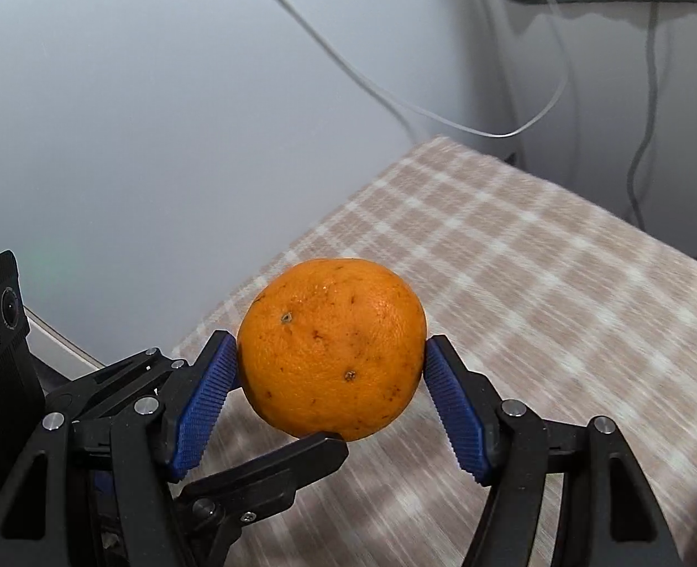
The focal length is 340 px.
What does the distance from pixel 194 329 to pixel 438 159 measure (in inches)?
11.89

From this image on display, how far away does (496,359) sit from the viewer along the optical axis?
184mm

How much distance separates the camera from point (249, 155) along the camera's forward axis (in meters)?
0.276

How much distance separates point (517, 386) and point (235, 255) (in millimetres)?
271

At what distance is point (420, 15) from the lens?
277 millimetres

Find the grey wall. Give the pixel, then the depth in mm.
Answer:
(157, 95), 208 mm

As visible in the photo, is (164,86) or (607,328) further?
(164,86)

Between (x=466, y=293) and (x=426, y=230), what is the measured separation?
2.88 inches

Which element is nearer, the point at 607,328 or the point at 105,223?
the point at 607,328

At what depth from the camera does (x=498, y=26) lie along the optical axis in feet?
1.002

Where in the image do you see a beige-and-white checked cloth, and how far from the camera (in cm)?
(517, 289), 20.3 cm

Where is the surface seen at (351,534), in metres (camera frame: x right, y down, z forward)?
(0.004, 0.140, 0.151)

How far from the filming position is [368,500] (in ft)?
0.532

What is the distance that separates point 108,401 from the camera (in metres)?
0.112

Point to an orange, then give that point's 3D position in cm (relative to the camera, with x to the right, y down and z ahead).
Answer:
[331, 347], at (-0.5, 1.9, 9.8)

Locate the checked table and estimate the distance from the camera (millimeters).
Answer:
(572, 289), 182 millimeters

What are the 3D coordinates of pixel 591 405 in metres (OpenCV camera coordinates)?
(0.131, 0.069, 0.139)

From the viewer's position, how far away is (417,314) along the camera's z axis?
0.361 feet

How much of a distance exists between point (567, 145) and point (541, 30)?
162 mm

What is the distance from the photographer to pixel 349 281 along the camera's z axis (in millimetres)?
109

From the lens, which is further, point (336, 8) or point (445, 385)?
point (336, 8)
